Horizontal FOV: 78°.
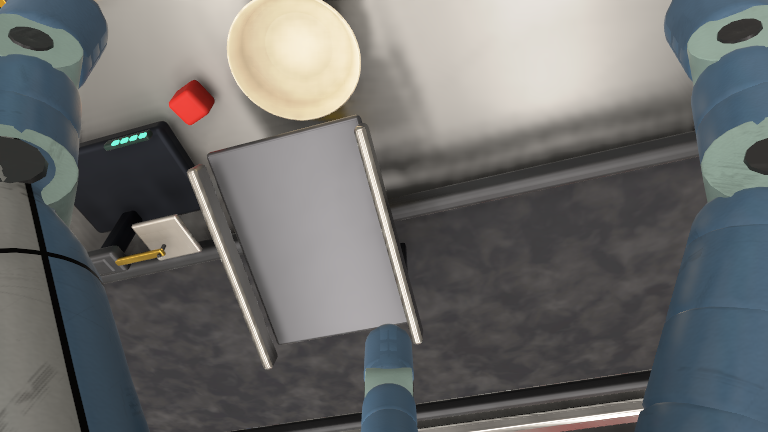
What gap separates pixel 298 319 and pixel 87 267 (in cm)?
50.7

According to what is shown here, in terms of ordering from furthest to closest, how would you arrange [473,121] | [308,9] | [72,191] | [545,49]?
[473,121] → [545,49] → [308,9] → [72,191]

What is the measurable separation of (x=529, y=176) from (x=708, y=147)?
0.507m

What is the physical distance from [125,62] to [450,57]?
1.196ft

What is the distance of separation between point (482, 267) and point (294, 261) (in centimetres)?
28.9

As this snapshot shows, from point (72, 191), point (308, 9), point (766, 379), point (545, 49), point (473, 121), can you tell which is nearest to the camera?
point (766, 379)

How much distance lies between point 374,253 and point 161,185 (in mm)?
304

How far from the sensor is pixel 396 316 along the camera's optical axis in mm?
541

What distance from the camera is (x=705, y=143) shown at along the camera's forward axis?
0.078 meters

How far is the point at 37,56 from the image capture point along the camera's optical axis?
0.277 feet

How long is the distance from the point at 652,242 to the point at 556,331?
0.219m

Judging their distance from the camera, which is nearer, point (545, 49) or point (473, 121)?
point (545, 49)

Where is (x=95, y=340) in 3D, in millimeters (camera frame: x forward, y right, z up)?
(57, -35, -15)

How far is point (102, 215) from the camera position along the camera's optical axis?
0.648 meters

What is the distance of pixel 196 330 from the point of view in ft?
2.559

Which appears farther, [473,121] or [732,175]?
[473,121]

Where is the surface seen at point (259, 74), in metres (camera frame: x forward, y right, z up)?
(0.529, -0.138, 0.157)

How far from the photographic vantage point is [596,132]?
599 mm

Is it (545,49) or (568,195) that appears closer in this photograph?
(545,49)

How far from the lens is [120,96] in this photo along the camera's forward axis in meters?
0.563

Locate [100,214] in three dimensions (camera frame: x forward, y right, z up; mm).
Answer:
(647, -383, 2)

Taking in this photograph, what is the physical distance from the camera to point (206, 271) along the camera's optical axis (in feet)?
2.261

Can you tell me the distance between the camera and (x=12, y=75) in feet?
0.256
